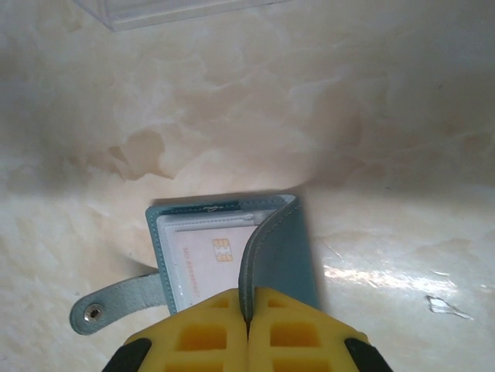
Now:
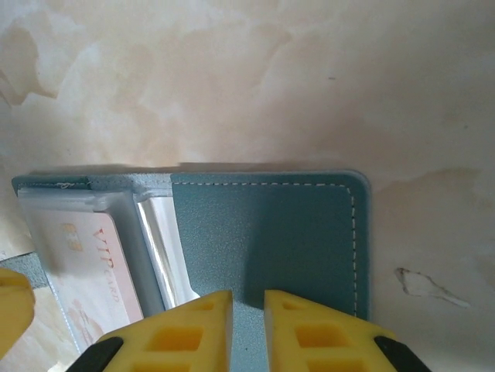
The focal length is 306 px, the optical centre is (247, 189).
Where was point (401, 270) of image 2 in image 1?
[428, 297]
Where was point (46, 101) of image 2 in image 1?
[162, 180]
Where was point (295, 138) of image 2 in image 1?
[362, 218]
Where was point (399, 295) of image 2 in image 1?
[427, 313]
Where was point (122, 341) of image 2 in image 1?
on the gripper
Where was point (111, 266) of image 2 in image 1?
hidden
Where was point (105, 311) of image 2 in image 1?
hidden
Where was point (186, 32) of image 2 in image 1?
[293, 152]
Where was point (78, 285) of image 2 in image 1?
hidden
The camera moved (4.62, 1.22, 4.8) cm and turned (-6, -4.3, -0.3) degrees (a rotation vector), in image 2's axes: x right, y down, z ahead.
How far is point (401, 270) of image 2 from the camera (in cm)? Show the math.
In image 1: (428, 297)
Lens distortion: small
Without the rotation = (428, 297) rotated by (6, 4.3, 0.3) degrees = (454, 267)
Parallax in x = 454 - 401 = 53 px
Pixels from centre = 454 - 247 = 207 px
Depth = (focal length * move right - pixels from centre * move ahead) / parallax = (306 * 4.62 - 207 * 4.8) / 53 = (1413.72 - 993.6) / 53 = 420.12 / 53 = 7.9 cm
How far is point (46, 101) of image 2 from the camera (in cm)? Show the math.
In image 1: (162, 180)
Lens distortion: small
Without the rotation = (162, 180) rotated by (6, 4.3, 0.3) degrees = (186, 148)
Parallax in x = 186 - 46 = 140 px
Pixels from centre = 186 - 247 = -61 px
Depth = (focal length * move right - pixels from centre * move ahead) / parallax = (306 * 4.62 - (-61) * 4.8) / 140 = (1413.72 - (-292.8)) / 140 = 1706.52 / 140 = 12.2 cm
